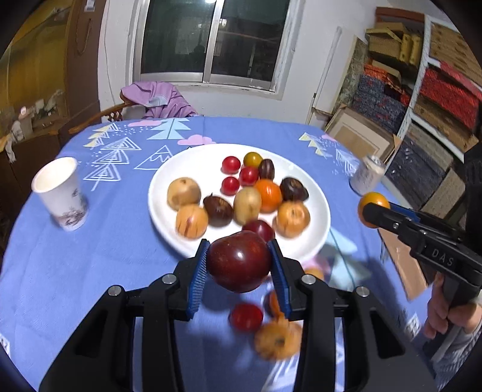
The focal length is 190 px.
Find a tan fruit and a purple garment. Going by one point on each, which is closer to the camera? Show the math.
Tan fruit: at (191, 218), depth ≈ 19.7 cm
Purple garment: at (163, 101), depth ≈ 83.5 cm
Compare the depths: 19.7 < 83.5
Answer: tan fruit
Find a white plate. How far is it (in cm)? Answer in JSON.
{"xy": [199, 162], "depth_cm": 31.0}
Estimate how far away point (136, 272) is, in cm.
17.0
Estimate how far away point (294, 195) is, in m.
0.24
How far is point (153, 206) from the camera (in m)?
0.20
